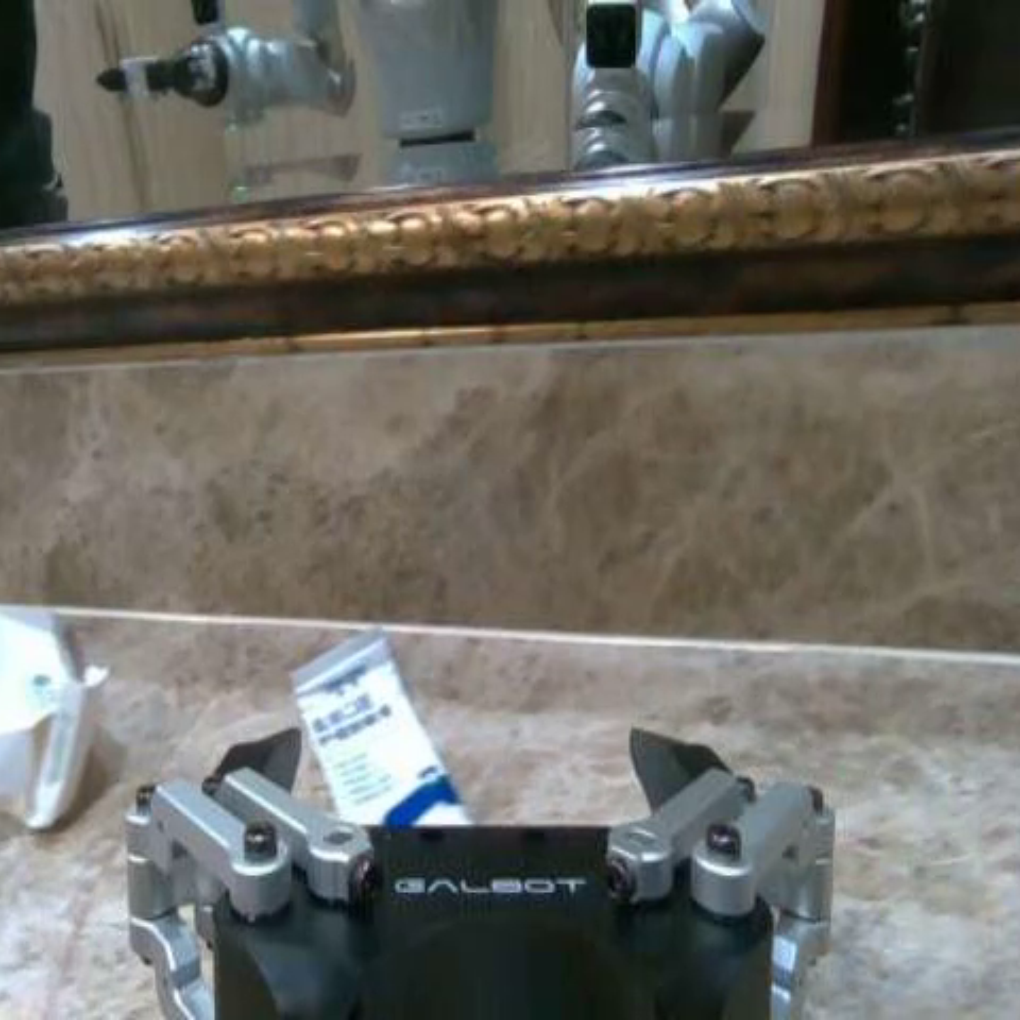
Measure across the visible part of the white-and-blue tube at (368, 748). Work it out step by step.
True span ≈ 4.9 cm
Edge pixels: (322, 770), (418, 725)
Span in the image = √((418 − 322)² + (770 − 725)²) = 106 px
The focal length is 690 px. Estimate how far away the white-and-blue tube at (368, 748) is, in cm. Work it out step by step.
Distance from the camera = focal length × true span ÷ span in the image = 690 × 4.9 ÷ 106 = 31.9 cm
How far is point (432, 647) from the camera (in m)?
0.386
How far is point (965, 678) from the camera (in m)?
0.325
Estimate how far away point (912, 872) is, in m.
0.260
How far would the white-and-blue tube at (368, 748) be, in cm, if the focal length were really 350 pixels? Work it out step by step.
Distance from the camera = focal length × true span ÷ span in the image = 350 × 4.9 ÷ 106 = 16.2 cm
